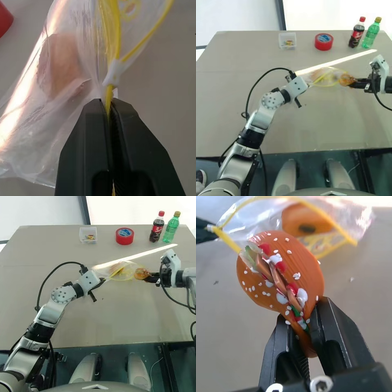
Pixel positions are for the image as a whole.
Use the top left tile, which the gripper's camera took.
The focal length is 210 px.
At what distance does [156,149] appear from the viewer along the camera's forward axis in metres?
0.07

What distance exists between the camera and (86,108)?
0.08 m

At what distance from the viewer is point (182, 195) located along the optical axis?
0.06m

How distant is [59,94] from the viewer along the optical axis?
20.3cm

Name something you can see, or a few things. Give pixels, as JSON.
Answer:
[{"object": "clear plastic bag", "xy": [57, 81]}]

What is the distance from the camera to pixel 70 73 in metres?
0.20

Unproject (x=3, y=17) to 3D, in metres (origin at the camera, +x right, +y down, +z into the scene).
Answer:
(-0.187, -0.161, 0.405)

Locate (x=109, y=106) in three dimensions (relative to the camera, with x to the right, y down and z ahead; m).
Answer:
(0.005, 0.003, 0.086)

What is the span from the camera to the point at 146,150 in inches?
2.57

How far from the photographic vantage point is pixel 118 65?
0.291 feet

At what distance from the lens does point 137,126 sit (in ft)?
0.24

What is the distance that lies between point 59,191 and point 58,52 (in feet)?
0.57
